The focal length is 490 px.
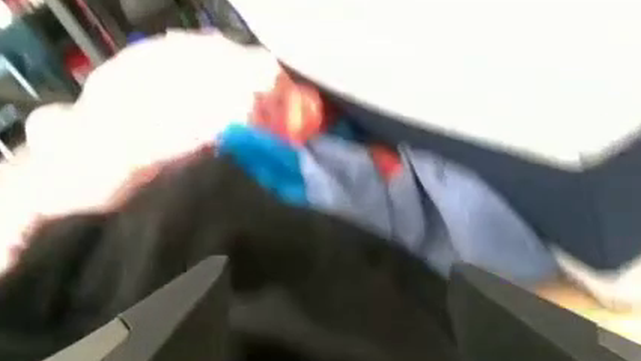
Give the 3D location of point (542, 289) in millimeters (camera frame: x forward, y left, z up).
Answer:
(222, -100, -49)

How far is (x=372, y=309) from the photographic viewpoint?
19.3 centimetres

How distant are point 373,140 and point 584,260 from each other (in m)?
0.137

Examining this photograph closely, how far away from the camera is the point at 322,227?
0.204m

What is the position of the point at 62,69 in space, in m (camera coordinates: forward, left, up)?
(2.338, 1.262, 0.540)

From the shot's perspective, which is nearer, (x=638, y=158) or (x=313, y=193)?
(x=638, y=158)

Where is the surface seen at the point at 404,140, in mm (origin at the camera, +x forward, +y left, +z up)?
(255, -43, 20)

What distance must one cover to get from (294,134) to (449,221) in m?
0.128

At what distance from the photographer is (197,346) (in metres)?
0.079

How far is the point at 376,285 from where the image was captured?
19.9 centimetres

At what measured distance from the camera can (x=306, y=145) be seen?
0.951ft

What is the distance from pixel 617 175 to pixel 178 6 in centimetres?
60.0

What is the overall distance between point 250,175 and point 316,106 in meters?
0.125

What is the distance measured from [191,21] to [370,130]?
45.9cm

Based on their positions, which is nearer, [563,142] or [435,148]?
[563,142]

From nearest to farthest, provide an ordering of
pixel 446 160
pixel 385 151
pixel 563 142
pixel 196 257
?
pixel 563 142
pixel 196 257
pixel 446 160
pixel 385 151

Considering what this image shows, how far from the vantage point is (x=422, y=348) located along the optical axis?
0.187m

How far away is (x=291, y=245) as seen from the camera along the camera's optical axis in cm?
19.6

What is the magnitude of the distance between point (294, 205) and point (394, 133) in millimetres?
80

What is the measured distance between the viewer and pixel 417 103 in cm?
21.1

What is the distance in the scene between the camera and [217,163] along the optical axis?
20.6 cm

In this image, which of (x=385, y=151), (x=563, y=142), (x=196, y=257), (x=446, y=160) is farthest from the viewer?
(x=385, y=151)

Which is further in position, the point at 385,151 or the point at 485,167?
the point at 385,151
